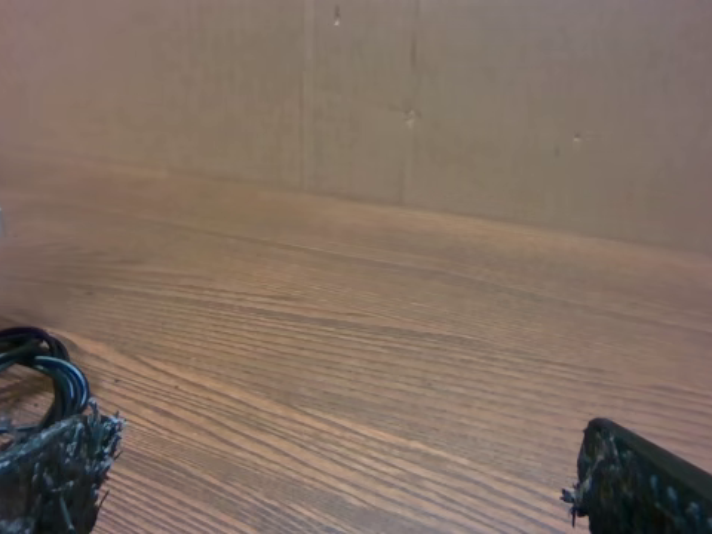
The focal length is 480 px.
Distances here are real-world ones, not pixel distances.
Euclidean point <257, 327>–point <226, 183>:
37 cm
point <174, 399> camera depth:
34 cm
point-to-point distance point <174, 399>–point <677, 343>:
40 cm
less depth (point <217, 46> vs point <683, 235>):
Point <683, 235>
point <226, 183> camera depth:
71 cm
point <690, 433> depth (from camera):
32 cm
